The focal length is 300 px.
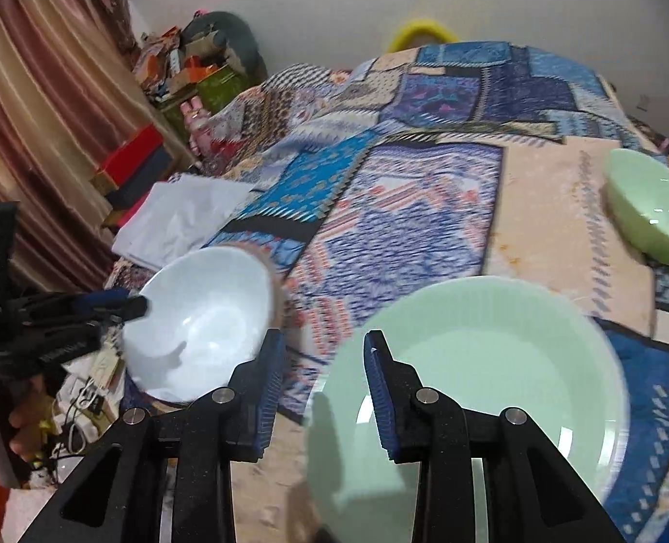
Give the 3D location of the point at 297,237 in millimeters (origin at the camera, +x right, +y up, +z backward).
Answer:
(-39, 35, -310)

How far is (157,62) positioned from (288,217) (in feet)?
5.58

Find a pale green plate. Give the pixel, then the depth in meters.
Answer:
[490, 382], 0.154 meters

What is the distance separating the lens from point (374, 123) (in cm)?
52.9

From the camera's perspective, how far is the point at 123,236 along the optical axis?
667mm

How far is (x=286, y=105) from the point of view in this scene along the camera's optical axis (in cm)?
83.7

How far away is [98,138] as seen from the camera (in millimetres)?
1101

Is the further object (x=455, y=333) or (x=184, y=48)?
(x=184, y=48)

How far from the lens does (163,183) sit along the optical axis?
73.7 centimetres

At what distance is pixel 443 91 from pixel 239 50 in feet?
4.13

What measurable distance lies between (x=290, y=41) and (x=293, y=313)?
1.64 meters

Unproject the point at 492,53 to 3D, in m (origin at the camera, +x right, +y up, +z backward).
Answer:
(0.390, 0.523, -0.506)

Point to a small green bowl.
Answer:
(654, 203)

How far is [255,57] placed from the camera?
1292 millimetres

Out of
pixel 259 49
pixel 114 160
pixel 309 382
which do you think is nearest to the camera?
pixel 309 382

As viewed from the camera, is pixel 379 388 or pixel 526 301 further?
pixel 526 301

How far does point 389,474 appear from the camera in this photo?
0.14 meters

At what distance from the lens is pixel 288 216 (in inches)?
13.13

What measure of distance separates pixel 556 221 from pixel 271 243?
0.935 ft
